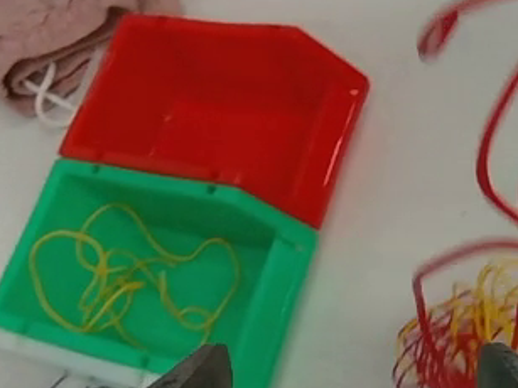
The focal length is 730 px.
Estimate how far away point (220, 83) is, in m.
0.555
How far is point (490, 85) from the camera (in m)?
0.520
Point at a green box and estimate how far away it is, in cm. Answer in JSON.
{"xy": [188, 210], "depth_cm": 48.0}
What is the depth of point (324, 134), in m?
0.493
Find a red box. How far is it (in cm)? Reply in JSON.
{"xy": [221, 103], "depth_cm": 57.0}
